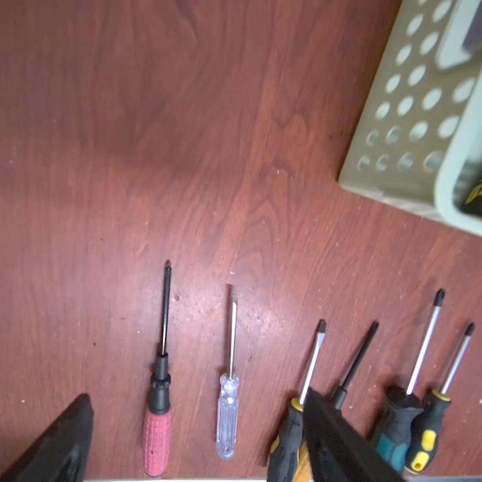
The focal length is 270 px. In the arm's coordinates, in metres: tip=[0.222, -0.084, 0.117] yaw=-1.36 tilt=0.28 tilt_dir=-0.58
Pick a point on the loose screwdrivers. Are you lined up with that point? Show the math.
Loose screwdrivers: at (157, 438)
Going straight down, the gripper lands at: (172, 279)
Offset right in the picture ≈ -0.017 m
Offset up in the picture ≈ -0.117 m
Picture right, in the arm's axes = (cos(yaw), sin(yaw)) = (cos(-1.36), sin(-1.36)) = (0.209, -0.978)
Picture up, in the arm's axes = (-sin(yaw), cos(yaw)) = (0.978, 0.209)
Move = offset right × picture right + offset up × picture up = -0.017 × (0.209, -0.978) + (-0.117) × (0.978, 0.209) = (-0.118, -0.008) m
Goal = tip + move = (0.222, -0.084) + (-0.118, -0.008) = (0.104, -0.092) m
Length of the move = √((-0.118)² + (-0.008)²) = 0.118 m
Lined up (within 0.02 m)? 0.118 ≥ 0.02, so no
